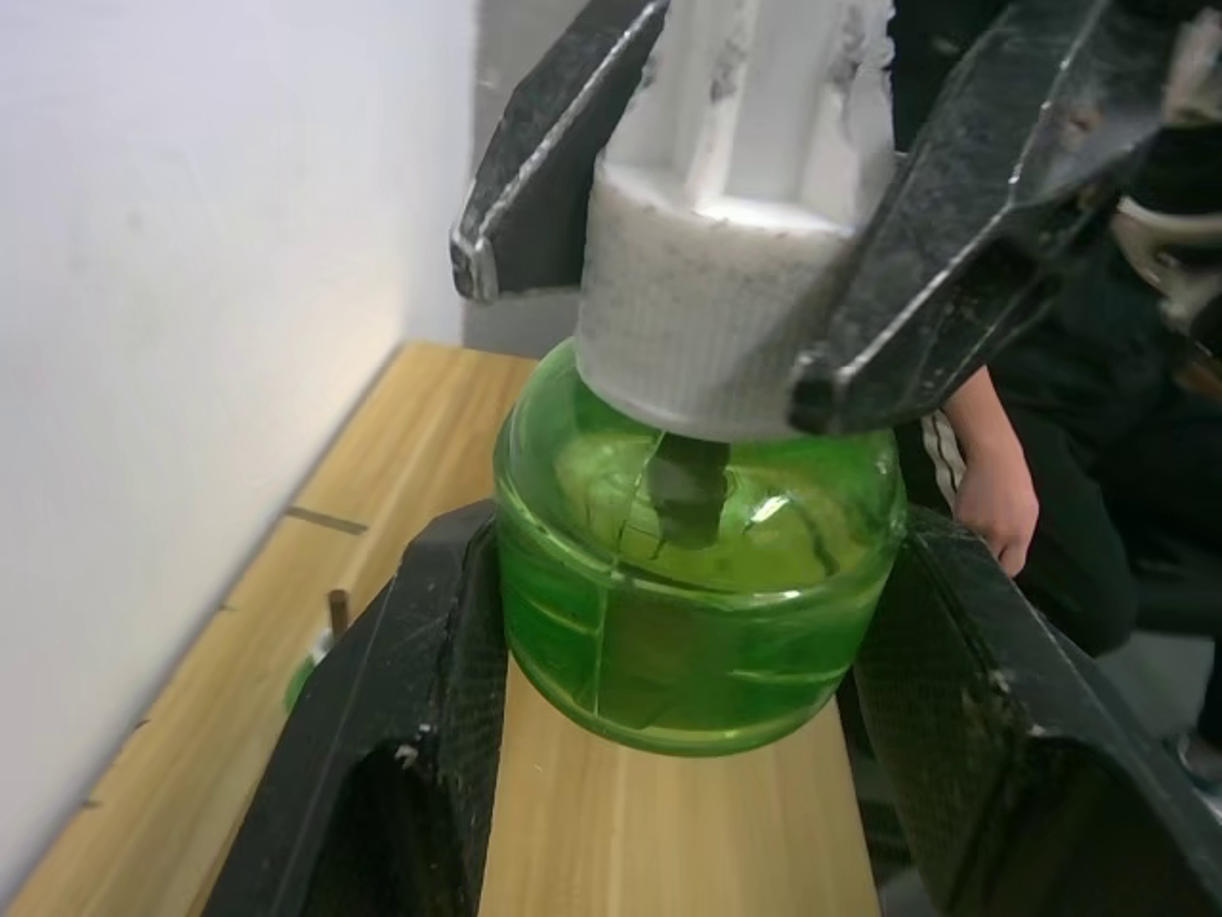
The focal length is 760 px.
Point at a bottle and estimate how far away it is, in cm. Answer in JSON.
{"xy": [694, 581], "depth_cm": 6.4}
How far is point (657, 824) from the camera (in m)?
0.292
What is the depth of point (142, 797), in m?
0.275
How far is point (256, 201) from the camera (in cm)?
33.4
